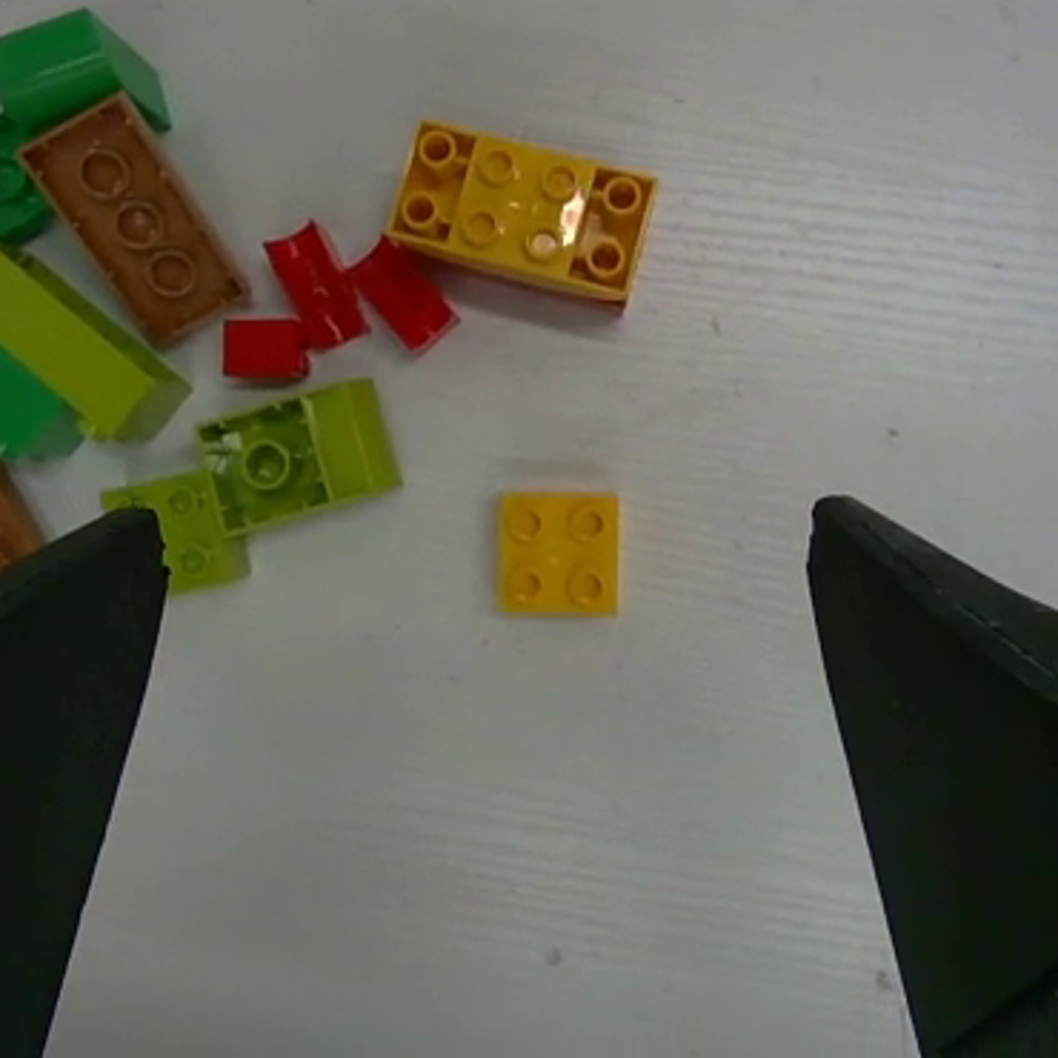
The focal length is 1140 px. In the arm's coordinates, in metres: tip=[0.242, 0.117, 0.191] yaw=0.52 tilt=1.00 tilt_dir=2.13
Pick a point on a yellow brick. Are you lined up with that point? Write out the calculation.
Yellow brick: at (559, 541)
Where the gripper would land if lowered vertically: (540, 526)
Error right in the picture ≈ 0.005 m
Error up in the picture ≈ -0.004 m
Picture right, in the arm's axes = (cos(yaw), sin(yaw)) = (cos(0.52), sin(0.52)) = (0.868, 0.497)
Picture up, in the arm's axes = (-sin(yaw), cos(yaw)) = (-0.497, 0.868)
Move = error right × picture right + error up × picture up = 0.005 × (0.868, 0.497) + (-0.004) × (-0.497, 0.868) = (0.006, -0.001) m
Goal = tip + move = (0.242, 0.117) + (0.006, -0.001) = (0.248, 0.116) m
Length of the move = √(0.006² + (-0.001)²) = 0.006 m
Lined up (within 0.02 m)? 0.006 < 0.02, so yes
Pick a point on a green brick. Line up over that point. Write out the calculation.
Green brick: at (64, 64)
Where the gripper would land if lowered vertically: (540, 526)
Error right in the picture ≈ -0.119 m
Error up in the picture ≈ 0.118 m
Picture right, in the arm's axes = (cos(yaw), sin(yaw)) = (cos(0.52), sin(0.52)) = (0.868, 0.497)
Picture up, in the arm's axes = (-sin(yaw), cos(yaw)) = (-0.497, 0.868)
Move = error right × picture right + error up × picture up = -0.119 × (0.868, 0.497) + 0.118 × (-0.497, 0.868) = (-0.162, 0.043) m
Goal = tip + move = (0.242, 0.117) + (-0.162, 0.043) = (0.080, 0.160) m
Length of the move = √((-0.162)² + 0.043²) = 0.168 m
Lined up before the move (within 0.02 m)? 0.168 ≥ 0.02, so no
